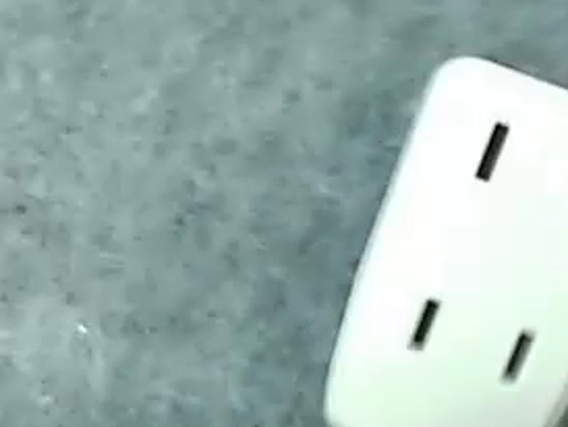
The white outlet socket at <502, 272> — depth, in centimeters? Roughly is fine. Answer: 11
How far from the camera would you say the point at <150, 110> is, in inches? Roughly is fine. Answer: 5
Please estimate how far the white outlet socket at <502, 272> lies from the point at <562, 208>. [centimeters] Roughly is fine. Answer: 1
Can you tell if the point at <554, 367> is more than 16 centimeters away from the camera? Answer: Nope.
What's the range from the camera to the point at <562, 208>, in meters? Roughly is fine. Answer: 0.11
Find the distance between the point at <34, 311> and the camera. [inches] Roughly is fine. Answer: 5
